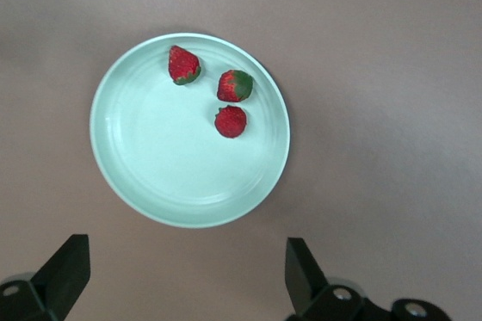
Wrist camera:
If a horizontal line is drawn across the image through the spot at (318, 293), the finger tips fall above it.
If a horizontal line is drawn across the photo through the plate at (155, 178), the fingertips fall below it.
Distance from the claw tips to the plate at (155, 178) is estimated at 207 millimetres.
